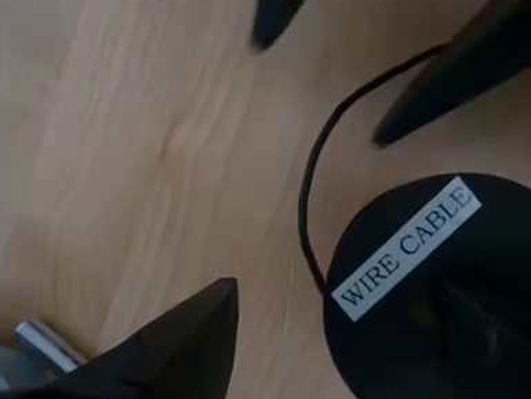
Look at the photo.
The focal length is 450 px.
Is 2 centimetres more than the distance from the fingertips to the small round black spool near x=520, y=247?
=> nope
